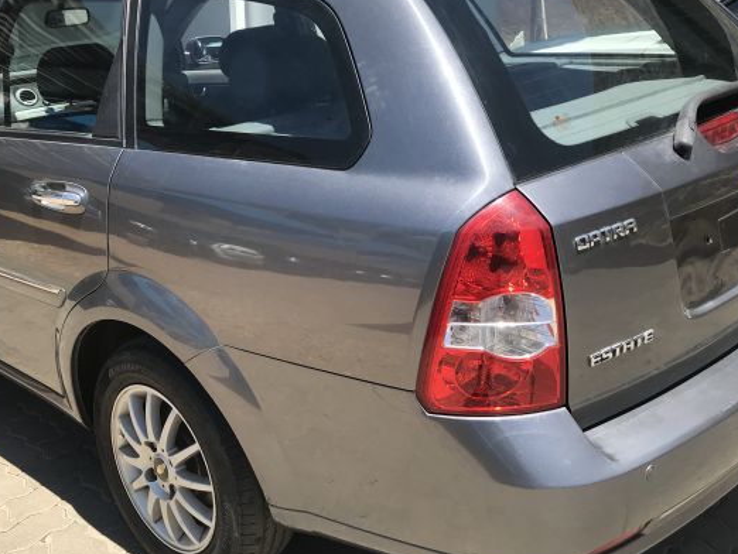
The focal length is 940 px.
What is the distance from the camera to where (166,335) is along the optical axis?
7.73 feet

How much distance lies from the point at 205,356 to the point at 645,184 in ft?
3.57

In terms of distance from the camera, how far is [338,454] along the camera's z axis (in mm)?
2114

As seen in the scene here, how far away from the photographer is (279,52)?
2309 mm

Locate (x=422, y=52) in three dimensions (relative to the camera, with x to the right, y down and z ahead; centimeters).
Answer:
(11, -48, 203)

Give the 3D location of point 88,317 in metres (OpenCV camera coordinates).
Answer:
(-0.79, 0.11, 2.61)

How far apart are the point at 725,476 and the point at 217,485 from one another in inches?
48.0

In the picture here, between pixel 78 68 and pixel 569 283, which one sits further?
pixel 78 68

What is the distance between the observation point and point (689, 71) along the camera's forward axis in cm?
260

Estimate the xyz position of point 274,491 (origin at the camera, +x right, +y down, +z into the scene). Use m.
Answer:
(-0.23, 0.51, 2.27)

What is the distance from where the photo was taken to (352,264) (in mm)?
1996

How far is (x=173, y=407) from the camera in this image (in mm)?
2483

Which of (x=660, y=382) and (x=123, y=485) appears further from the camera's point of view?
(x=123, y=485)

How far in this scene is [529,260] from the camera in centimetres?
189

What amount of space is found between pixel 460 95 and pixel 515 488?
81 centimetres

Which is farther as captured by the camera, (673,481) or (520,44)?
(520,44)

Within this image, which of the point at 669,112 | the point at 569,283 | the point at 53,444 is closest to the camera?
the point at 569,283

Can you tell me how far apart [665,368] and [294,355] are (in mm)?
830

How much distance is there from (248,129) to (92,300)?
69 centimetres

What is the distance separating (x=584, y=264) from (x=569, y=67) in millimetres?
659

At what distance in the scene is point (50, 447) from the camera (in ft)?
11.4

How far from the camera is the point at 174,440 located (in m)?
2.57

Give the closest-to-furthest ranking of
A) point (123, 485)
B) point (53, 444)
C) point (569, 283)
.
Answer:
point (569, 283) → point (123, 485) → point (53, 444)
